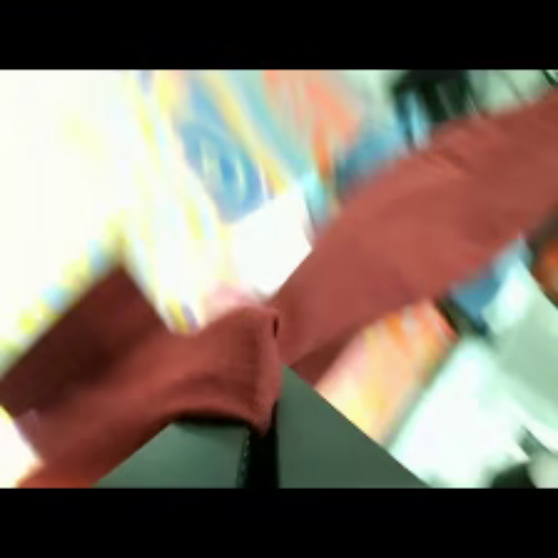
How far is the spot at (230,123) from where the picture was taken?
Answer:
The depth is 38.2 inches.
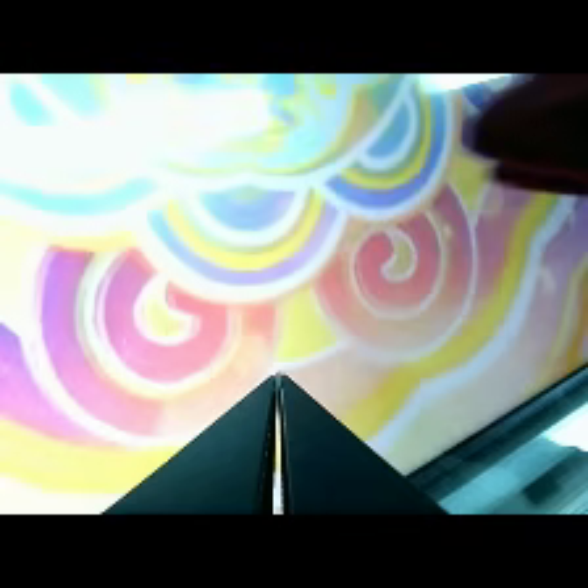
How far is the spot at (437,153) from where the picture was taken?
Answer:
The depth is 22.7 inches.
